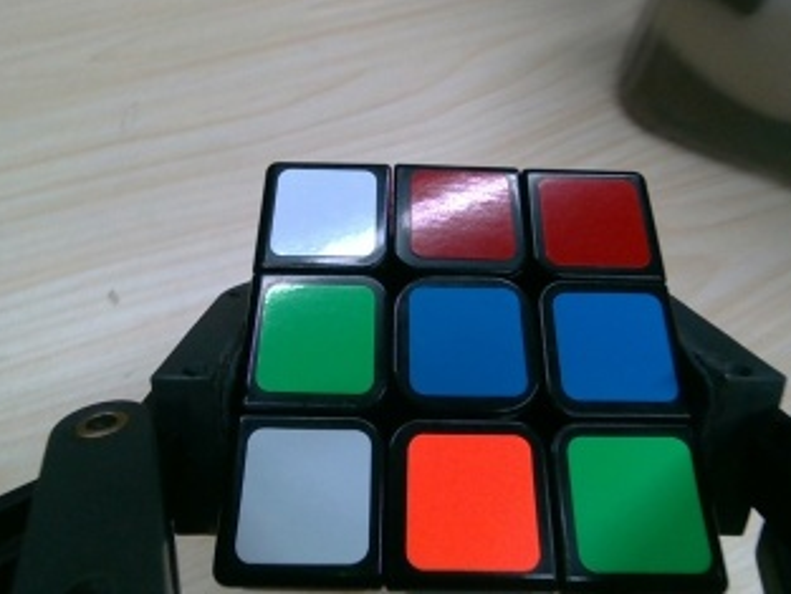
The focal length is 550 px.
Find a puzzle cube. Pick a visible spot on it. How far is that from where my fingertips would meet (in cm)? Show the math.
Where the fingertips would meet: at (441, 327), depth ≈ 11.4 cm
Puzzle cube: at (466, 372), depth ≈ 7.4 cm
Forward = object depth − fingertip depth = 7.4 − 11.4 = -4.0 cm
Right of the fingertips ≈ 0.0 cm
Down from the fingertips ≈ 0.4 cm
Total distance = √(forward² + right² + down²) = √((-4.0)² + 0.0² + 0.4²) = 4.0 cm
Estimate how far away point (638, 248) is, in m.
0.083
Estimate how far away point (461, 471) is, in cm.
6.8
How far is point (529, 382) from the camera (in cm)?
7.4
